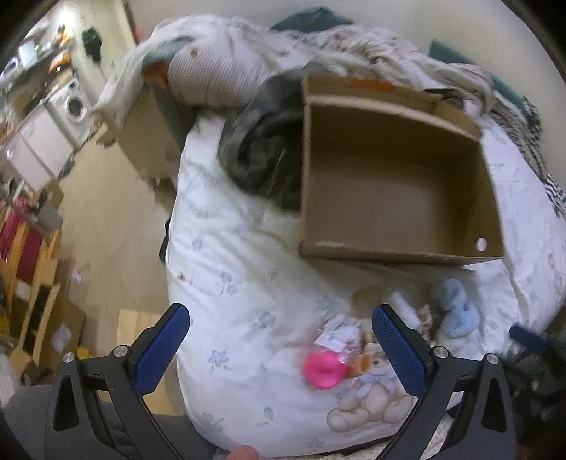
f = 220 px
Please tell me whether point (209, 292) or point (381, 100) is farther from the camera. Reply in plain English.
As for point (209, 292) and point (381, 100), the farther away is point (381, 100).

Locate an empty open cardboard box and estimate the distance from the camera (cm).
(396, 184), 31 centimetres

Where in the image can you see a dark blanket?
(262, 149)

